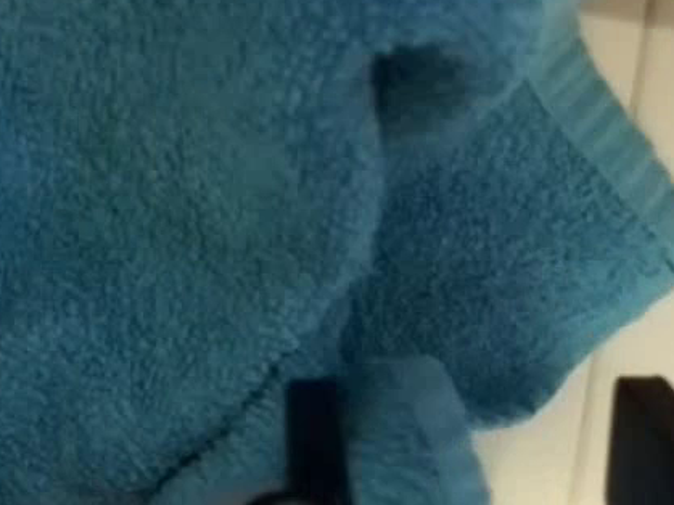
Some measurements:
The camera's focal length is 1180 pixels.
What distance separates the surface at (388, 467) from the surface at (158, 137)? Answer in a sentence.
Answer:
I'd say 71 mm.
Tell me the distance from the viewpoint to the surface at (152, 87). Tell me briefly.
Answer:
Depth: 197 mm.
Which object has the greater depth, the surface at (533, 393) or the surface at (150, 203)? Answer in a sentence.
Answer:
The surface at (533, 393) is more distant.
Give me the depth of the surface at (61, 475). Tell me briefly.
Answer:
217 mm or so.
